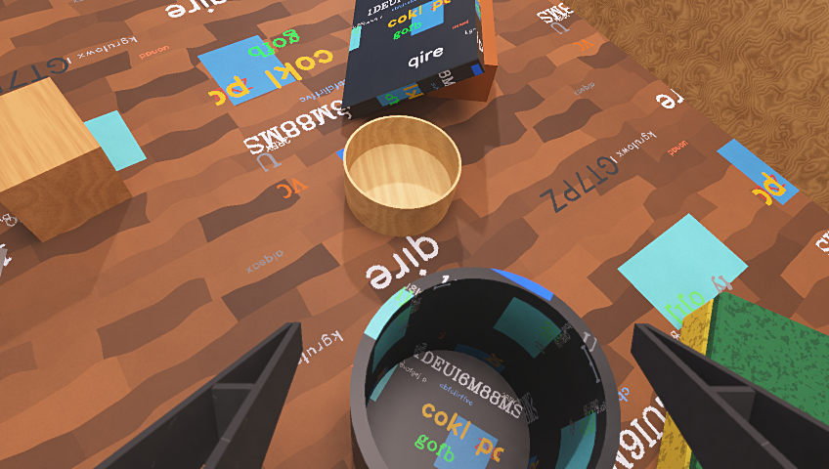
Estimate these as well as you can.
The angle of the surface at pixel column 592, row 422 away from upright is 0°.
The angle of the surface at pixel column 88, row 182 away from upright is 0°.
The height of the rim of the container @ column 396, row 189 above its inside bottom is 18 millimeters.
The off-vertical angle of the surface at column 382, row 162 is 90°.
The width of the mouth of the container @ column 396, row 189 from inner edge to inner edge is 50 millimeters.
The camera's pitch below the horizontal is 58°.
